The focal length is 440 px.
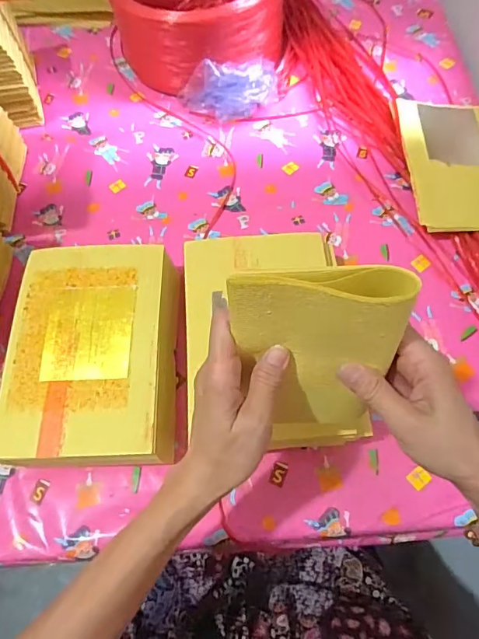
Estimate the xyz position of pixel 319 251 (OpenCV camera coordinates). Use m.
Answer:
(0.090, -0.077, 0.493)

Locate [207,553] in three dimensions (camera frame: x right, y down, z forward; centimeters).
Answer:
(-4.3, 31.5, 58.8)

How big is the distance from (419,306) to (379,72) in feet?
1.329

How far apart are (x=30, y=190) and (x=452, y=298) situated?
58.7 centimetres

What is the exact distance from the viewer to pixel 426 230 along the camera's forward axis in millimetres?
557

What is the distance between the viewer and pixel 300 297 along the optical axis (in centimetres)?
25.9

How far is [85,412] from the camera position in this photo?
1.388 ft

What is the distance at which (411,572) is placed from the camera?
1032 millimetres

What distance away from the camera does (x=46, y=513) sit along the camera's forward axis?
1.450 ft

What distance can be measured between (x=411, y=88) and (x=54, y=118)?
1.821ft

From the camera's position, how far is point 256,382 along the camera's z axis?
29.9 cm

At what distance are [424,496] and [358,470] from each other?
2.60 inches

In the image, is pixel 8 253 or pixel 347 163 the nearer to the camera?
pixel 8 253

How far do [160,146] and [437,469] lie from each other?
1.866ft

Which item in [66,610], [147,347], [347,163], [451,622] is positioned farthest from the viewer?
[451,622]

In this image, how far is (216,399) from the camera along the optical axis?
0.936 feet

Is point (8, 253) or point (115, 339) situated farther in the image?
point (8, 253)

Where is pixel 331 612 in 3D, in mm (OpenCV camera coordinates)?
(96, 305, 455)

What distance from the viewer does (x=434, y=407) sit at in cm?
28.5

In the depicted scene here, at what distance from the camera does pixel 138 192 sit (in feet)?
2.039

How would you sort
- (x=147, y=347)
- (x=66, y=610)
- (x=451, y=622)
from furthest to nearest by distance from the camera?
(x=451, y=622), (x=147, y=347), (x=66, y=610)

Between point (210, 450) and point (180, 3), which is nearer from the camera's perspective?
point (210, 450)

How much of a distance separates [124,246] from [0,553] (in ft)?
1.104
